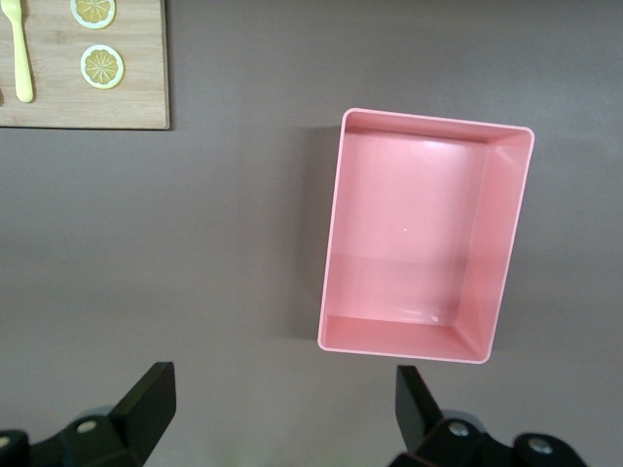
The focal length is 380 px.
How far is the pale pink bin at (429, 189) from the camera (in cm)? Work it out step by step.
Physical span ≈ 25.2 cm
Edge pixels: (331, 228), (511, 248)
Span in pixels = √((511 − 331)² + (248 − 228)²) = 181 px
Depth = focal length × physical span / span in pixels = 380 × 25.2 / 181 = 52.9 cm
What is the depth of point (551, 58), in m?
0.540
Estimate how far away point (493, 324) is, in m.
0.510
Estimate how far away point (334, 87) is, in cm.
54.7
